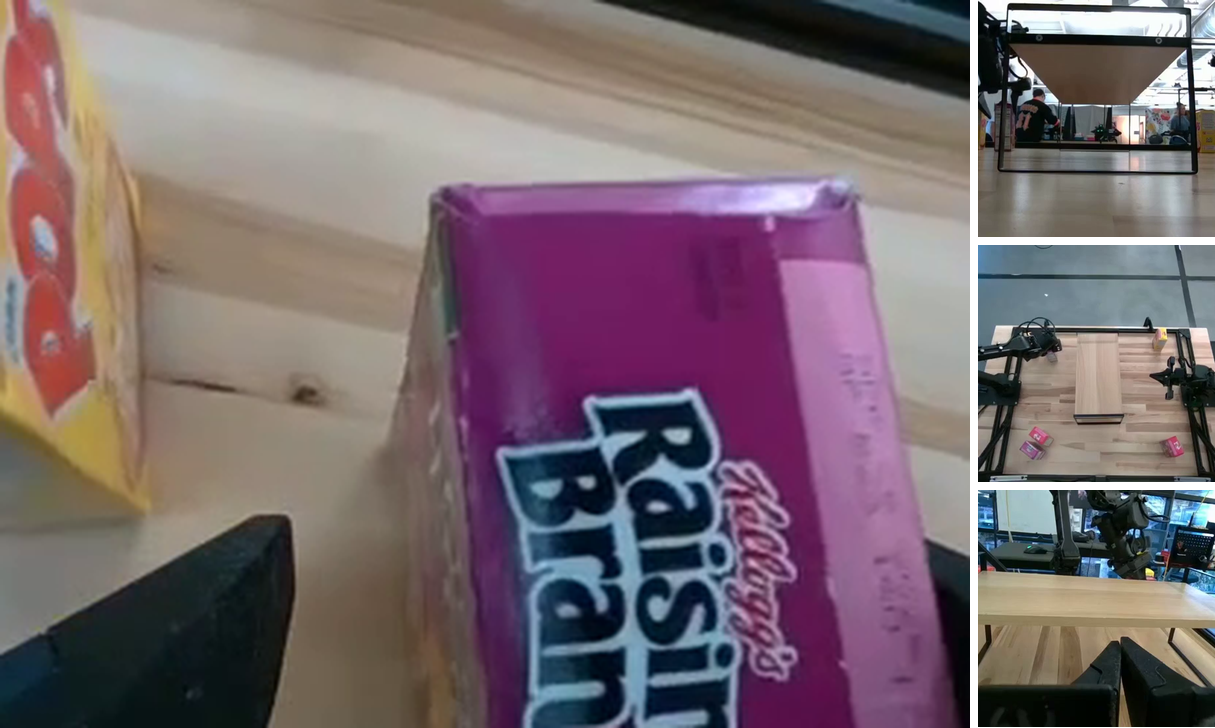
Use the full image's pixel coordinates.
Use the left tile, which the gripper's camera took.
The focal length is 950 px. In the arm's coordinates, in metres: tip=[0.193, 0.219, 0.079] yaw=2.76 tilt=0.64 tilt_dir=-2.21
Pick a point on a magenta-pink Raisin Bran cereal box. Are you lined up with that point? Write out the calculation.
Magenta-pink Raisin Bran cereal box: at (688, 539)
Where the gripper would land if lowered straight down: (578, 565)
Gap right in the picture: about -0.001 m
Gap up in the picture: about -0.001 m
Picture right, in the arm's axes = (cos(yaw), sin(yaw)) = (cos(2.76), sin(2.76)) = (-0.928, 0.372)
Picture up, in the arm's axes = (-sin(yaw), cos(yaw)) = (-0.372, -0.928)
Move = gap right * picture right + gap up * picture up = -0.001 * (-0.928, 0.372) + (-0.001) * (-0.372, -0.928) = (0.001, 0.001) m
Target = tip + move = (0.193, 0.219) + (0.001, 0.001) = (0.194, 0.220) m
Length of the move = sqrt(0.001^2 + 0.001^2) = 0.001 m
Lined up (within 0.02 m)? 0.001 < 0.02, so yes
